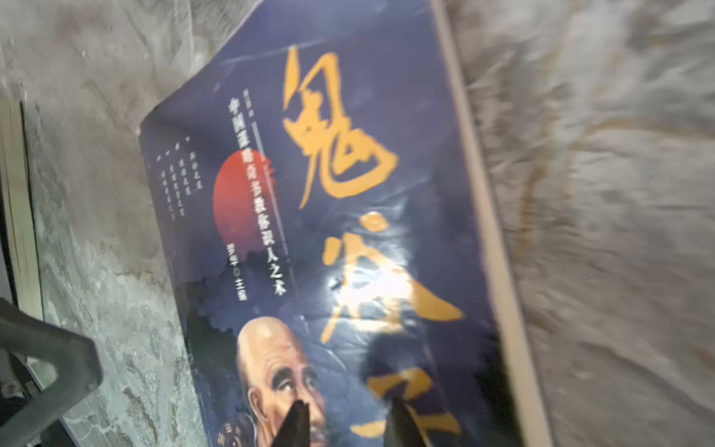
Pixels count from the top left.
[request] how far is the spot at pixel x=444, y=360 from the spot at pixel x=267, y=110 in real life
a. 183 millimetres b. 90 millimetres c. 373 millimetres
[reply] b.
[request] Estimate depth: the spot at pixel x=444, y=360.
a. 90 millimetres b. 195 millimetres c. 421 millimetres
[reply] a.
[request] Along the viewing direction, how far away is the spot at pixel x=451, y=208?
a. 85 millimetres b. 47 millimetres
[reply] a.
[request] Assess if the spot at pixel x=267, y=110 is at a larger distance from the camera than the spot at pixel x=196, y=36.
a. No b. Yes
[reply] a.
